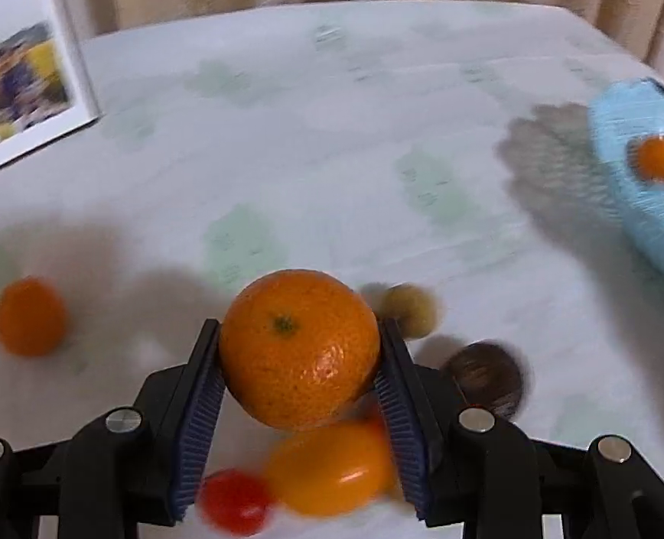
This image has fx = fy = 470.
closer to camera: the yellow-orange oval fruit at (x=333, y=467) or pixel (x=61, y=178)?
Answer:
The yellow-orange oval fruit at (x=333, y=467).
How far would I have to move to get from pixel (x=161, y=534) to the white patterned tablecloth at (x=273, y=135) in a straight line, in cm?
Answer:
25.2 centimeters.
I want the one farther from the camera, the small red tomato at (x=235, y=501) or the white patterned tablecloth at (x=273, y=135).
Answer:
The white patterned tablecloth.
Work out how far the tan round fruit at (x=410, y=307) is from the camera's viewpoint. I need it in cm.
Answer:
20.6 centimeters.
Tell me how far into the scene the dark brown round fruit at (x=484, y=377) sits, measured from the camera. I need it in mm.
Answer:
182 millimeters.
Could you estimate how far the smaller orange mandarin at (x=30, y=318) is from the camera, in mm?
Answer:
181 millimeters.
